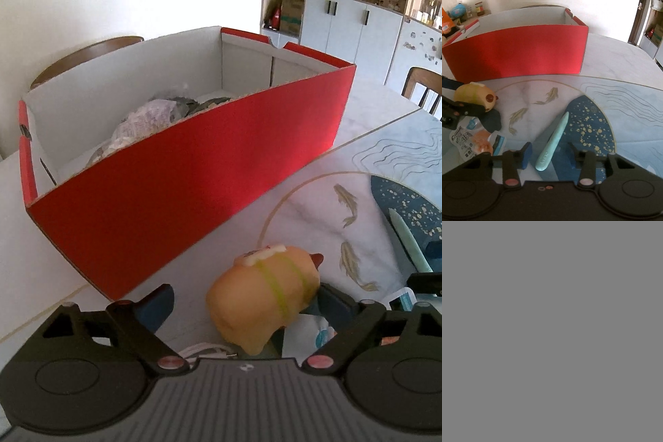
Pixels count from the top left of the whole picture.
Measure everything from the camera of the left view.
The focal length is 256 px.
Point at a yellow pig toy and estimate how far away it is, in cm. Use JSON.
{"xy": [266, 293], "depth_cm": 12.8}
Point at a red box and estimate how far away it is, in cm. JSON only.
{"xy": [181, 191], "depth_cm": 14.3}
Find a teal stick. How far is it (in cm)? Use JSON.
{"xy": [408, 238], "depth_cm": 20.0}
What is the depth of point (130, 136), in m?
0.205
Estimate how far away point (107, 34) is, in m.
0.634
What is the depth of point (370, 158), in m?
0.278
